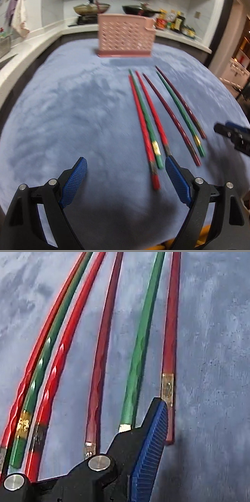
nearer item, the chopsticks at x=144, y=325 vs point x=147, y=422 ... point x=147, y=422
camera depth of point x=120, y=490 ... 8 cm
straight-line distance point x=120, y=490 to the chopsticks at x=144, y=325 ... 13 cm
